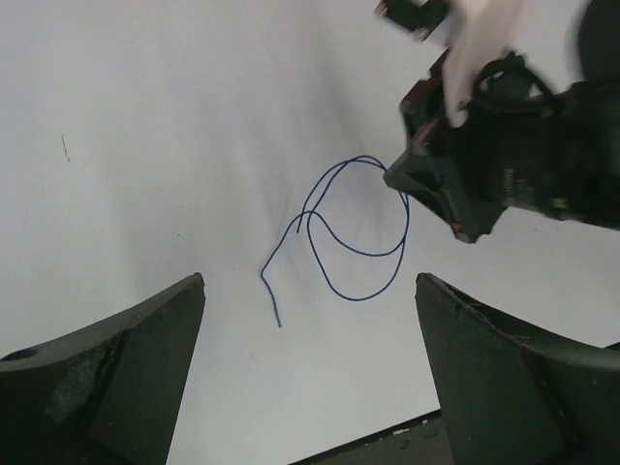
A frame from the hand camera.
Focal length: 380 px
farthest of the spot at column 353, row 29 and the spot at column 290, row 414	The spot at column 353, row 29.
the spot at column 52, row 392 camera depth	63mm.
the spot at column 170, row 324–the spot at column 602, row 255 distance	459mm.
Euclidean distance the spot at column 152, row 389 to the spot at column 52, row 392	41mm.
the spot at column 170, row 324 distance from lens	114mm.
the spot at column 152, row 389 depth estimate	101mm.
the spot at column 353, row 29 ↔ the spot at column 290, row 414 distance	382mm.
